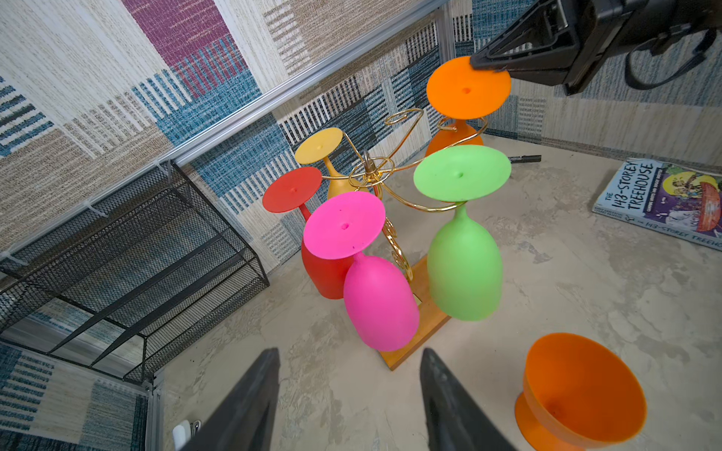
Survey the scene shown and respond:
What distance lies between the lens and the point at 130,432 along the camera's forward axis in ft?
1.87

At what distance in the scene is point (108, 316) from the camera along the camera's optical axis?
567mm

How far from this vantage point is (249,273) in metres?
0.69

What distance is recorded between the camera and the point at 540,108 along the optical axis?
0.68 meters

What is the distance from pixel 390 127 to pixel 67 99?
2.390ft

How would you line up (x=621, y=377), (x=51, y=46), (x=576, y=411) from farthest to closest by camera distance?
(x=51, y=46), (x=576, y=411), (x=621, y=377)

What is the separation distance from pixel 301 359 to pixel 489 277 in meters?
0.42

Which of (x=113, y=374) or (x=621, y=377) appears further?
(x=113, y=374)

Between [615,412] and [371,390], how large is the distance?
31.1 centimetres

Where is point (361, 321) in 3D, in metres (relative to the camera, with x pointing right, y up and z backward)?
(0.017, -0.107, -0.278)

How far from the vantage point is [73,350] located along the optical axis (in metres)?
0.55

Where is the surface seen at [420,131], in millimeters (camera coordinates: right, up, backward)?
(259, 284, -881)

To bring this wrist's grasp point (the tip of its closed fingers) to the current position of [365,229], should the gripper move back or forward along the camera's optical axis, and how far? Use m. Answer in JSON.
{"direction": "forward", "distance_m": 0.113}

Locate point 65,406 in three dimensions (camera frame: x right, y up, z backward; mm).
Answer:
(-547, -345, -492)

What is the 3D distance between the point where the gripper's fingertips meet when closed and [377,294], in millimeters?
171

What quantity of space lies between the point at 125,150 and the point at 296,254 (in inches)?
17.86

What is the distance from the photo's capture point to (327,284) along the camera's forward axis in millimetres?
355

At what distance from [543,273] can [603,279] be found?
8.0cm

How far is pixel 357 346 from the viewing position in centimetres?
50.0

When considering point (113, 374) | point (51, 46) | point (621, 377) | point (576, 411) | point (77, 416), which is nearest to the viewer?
point (621, 377)

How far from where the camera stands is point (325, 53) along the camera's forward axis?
0.62m

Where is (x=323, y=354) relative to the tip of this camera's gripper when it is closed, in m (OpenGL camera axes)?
(-0.046, -0.209, -0.419)

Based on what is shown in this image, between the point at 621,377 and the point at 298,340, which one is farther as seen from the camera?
the point at 298,340

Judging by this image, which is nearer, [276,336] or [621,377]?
[621,377]

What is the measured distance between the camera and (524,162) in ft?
2.17

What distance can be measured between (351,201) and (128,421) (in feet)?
2.50

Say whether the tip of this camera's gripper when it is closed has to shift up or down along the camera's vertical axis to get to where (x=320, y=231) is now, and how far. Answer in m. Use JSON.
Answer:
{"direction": "up", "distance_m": 0.040}
